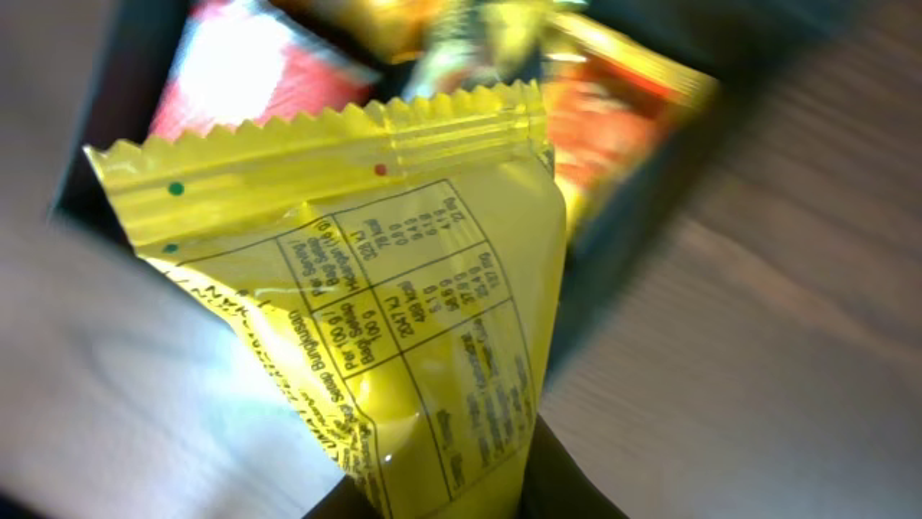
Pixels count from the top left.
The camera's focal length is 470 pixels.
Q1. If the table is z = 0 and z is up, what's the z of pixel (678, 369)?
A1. 0 mm.

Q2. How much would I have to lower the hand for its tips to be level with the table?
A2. 151 mm.

